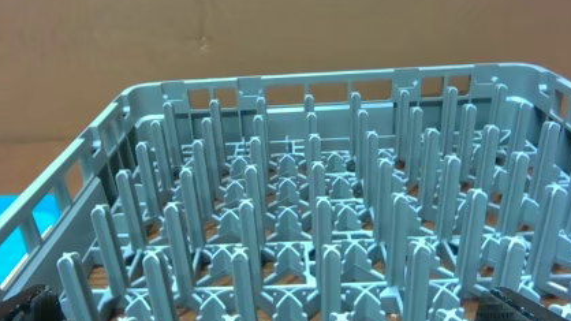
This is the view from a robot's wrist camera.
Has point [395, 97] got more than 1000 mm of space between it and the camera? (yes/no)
No.
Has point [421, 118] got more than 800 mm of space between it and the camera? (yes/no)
No.
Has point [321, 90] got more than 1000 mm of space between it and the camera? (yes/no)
No.
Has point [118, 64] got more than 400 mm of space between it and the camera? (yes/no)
Yes.
